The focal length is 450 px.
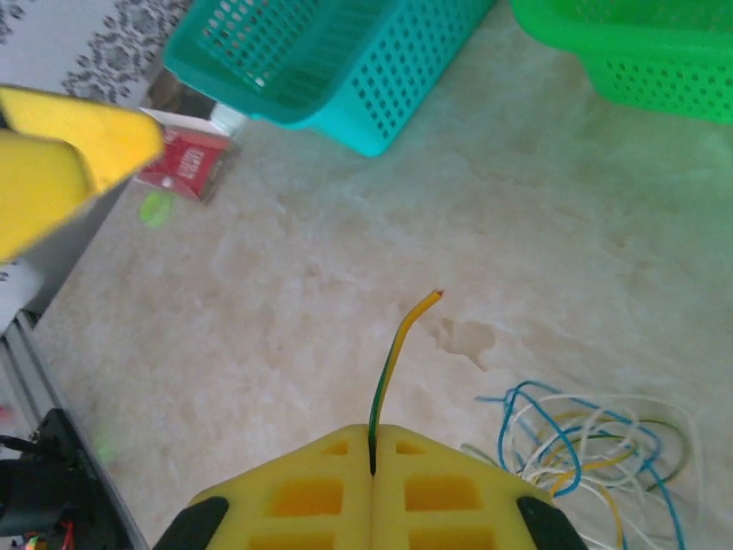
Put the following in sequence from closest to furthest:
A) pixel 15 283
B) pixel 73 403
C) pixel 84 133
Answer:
pixel 84 133, pixel 73 403, pixel 15 283

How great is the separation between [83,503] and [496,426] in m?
0.384

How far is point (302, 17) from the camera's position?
487 mm

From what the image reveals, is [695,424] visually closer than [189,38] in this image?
Yes

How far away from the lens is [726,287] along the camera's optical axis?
234 millimetres

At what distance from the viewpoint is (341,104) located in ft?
0.987

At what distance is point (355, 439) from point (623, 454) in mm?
209

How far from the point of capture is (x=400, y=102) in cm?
35.4

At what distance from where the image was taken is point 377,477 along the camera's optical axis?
69 mm

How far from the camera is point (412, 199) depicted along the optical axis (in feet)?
1.166

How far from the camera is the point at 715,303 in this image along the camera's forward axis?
0.769 ft

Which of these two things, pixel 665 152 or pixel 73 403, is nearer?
pixel 665 152

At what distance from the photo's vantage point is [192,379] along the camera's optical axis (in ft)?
1.333

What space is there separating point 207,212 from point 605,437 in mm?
418

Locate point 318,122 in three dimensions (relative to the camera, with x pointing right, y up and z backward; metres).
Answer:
(-0.033, 0.108, -0.308)

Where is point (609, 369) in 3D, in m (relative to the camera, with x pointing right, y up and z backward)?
(0.135, -0.050, -0.248)

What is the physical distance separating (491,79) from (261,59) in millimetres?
257
